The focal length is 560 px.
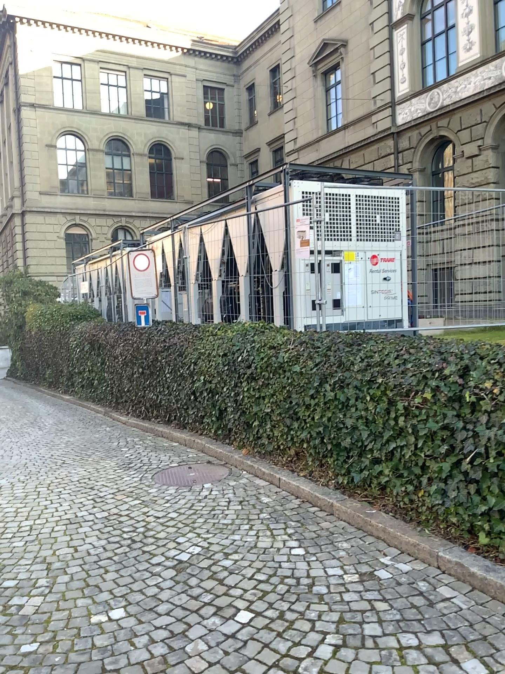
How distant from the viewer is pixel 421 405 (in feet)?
12.1

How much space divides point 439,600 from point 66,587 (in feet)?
6.70

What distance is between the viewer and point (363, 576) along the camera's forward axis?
3113mm

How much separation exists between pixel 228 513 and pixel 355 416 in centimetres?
118

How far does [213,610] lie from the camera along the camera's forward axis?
2.88m

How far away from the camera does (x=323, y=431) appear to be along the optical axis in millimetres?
4559

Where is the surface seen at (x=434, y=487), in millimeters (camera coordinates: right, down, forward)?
(1142, 984, 3496)

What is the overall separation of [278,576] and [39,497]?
2394 millimetres

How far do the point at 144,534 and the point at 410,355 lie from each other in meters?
2.22

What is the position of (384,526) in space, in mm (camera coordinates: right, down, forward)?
(852, 1264, 3592)

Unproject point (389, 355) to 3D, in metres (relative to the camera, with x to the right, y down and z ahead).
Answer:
(1.02, 0.19, 4.12)

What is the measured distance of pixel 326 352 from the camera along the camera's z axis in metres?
4.70

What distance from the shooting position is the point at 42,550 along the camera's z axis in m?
3.66

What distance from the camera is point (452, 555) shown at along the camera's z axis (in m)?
3.17

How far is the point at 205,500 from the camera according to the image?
4.40 meters

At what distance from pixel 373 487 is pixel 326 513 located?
0.39m

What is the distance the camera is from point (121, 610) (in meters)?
2.92
